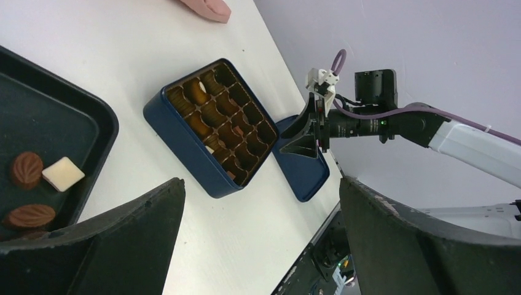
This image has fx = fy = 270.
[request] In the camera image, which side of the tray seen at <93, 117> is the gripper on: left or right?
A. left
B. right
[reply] B
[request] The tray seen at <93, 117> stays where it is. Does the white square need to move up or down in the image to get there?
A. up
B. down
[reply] A
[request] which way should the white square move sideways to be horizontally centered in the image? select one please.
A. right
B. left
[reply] A
